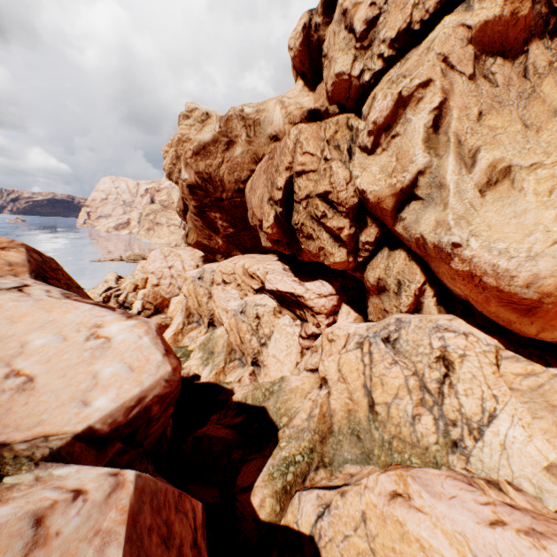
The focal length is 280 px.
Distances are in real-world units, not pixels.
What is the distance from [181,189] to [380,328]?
82.5 feet

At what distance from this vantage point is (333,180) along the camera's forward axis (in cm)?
1454

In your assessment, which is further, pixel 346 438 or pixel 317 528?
pixel 346 438

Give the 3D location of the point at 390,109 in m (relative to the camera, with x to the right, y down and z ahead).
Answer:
(4.92, -7.46, 12.42)

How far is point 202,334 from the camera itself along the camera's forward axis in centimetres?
3333

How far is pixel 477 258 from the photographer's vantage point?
9.40m

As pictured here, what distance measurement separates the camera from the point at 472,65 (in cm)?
1279

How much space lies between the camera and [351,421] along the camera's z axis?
12693 millimetres

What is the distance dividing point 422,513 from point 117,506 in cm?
768

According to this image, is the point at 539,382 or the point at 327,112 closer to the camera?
the point at 539,382

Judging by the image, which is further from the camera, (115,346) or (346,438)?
(346,438)

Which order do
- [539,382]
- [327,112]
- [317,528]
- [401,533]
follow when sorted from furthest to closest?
[327,112] → [539,382] → [317,528] → [401,533]

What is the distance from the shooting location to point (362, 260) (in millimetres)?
16440

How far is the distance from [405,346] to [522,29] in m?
15.9

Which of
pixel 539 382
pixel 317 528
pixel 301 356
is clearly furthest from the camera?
pixel 301 356

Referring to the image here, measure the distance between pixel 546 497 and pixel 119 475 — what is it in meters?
11.9

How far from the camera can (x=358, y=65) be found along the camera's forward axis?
53.9ft

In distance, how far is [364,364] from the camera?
42.8 ft

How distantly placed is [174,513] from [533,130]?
1772 cm

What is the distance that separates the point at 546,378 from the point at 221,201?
26.0 m

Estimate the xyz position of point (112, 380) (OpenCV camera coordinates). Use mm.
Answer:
(-4724, 2898, 8125)

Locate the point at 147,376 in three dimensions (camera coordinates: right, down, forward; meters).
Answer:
(-3.98, 2.98, 8.65)

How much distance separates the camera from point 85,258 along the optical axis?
78351mm
